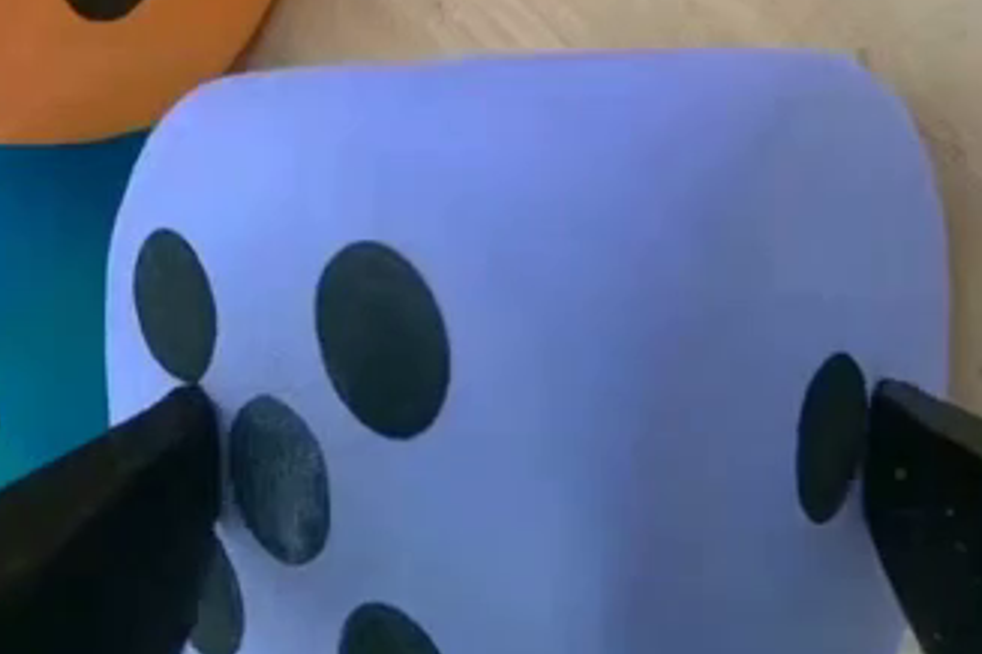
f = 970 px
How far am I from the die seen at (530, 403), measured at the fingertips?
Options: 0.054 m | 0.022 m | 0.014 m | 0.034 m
0.034 m

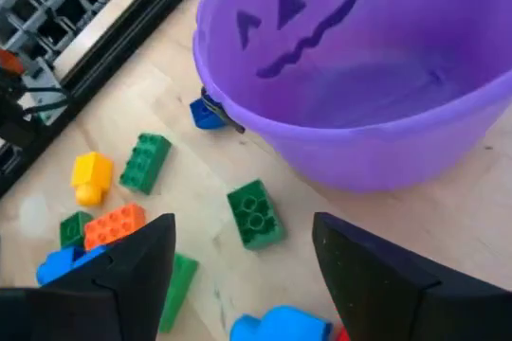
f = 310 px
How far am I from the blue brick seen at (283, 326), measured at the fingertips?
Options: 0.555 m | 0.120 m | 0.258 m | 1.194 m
0.120 m

